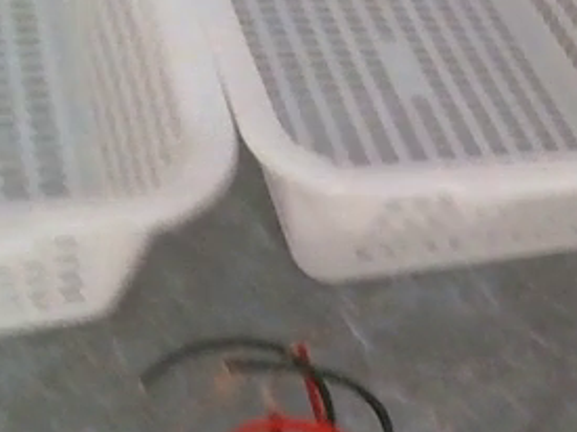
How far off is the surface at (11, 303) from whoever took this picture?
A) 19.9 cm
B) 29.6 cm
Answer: B
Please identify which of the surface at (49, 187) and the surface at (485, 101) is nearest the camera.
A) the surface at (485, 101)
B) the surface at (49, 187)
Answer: B
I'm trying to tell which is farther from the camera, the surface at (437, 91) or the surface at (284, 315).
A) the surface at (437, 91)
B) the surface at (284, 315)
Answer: A
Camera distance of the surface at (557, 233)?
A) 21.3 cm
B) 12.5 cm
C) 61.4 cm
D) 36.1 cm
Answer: D
